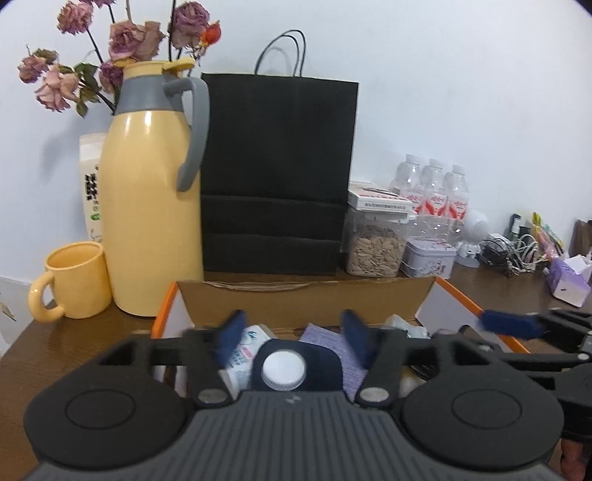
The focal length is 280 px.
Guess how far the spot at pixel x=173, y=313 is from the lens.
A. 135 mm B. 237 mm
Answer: B
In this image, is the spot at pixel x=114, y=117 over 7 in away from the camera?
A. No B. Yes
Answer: B
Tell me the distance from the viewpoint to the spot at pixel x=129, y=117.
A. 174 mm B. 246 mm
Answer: B
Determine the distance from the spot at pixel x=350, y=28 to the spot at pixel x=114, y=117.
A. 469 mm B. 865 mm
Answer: A
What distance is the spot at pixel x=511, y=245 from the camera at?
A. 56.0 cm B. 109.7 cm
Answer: A
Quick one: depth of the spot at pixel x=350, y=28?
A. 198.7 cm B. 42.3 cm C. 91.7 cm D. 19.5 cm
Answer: B
